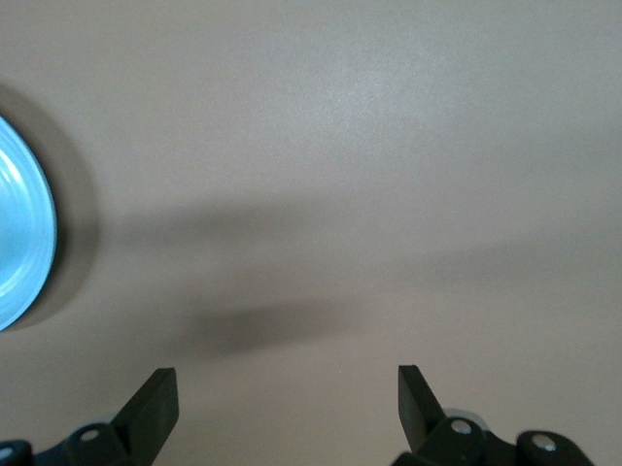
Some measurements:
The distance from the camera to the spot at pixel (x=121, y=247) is 29.0 centimetres.
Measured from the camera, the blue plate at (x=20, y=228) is 27.3 centimetres away.
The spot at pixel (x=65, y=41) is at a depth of 25.9 centimetres.
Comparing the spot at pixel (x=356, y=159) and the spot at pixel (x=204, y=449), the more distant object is the spot at pixel (x=204, y=449).
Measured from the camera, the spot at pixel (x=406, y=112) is 27.8 centimetres away.
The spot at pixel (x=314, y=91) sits 27.2 centimetres from the camera.
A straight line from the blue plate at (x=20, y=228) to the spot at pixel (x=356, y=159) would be 25.2 centimetres long.
